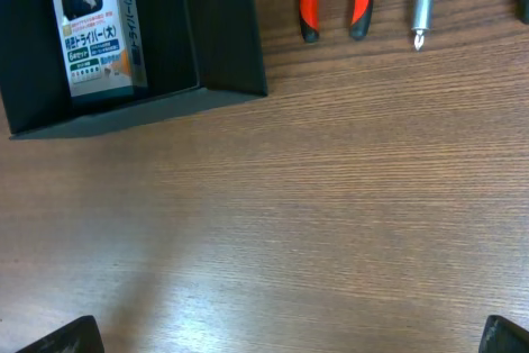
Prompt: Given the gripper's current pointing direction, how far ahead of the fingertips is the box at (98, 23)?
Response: It's 270 mm.

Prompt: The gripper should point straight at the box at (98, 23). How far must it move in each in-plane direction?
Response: Shift it 170 mm to the left and 81 mm up.

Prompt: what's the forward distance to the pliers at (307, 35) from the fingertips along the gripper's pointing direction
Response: That'd be 215 mm.

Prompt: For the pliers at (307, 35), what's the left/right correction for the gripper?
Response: 7 mm to the right to line up with the pliers at (307, 35).

